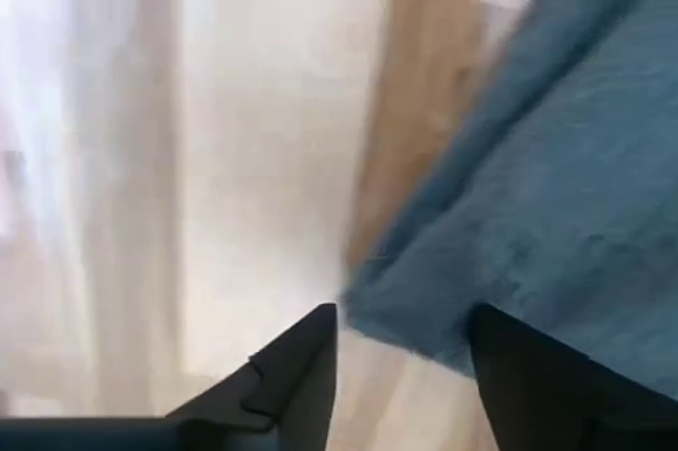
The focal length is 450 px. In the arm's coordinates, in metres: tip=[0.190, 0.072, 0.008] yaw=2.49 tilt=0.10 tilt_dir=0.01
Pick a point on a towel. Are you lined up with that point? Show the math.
Towel: at (384, 303)
Where the gripper would land: (409, 299)
Offset right in the image: about -0.007 m
Offset up in the image: about -0.003 m
Image right, in the arm's axes = (cos(yaw), sin(yaw)) = (cos(2.49), sin(2.49)) = (-0.795, 0.606)
Image up, in the arm's axes = (-sin(yaw), cos(yaw)) = (-0.606, -0.795)
Move = offset right * image right + offset up * image up = -0.007 * (-0.795, 0.606) + (-0.003) * (-0.606, -0.795) = (0.007, -0.002) m
New position = tip + move = (0.190, 0.072) + (0.007, -0.002) = (0.197, 0.070) m
Distance to move = sqrt(0.007^2 + (-0.002)^2) = 0.007 m
Lined up (within 0.02 m)? 0.007 < 0.02, so yes
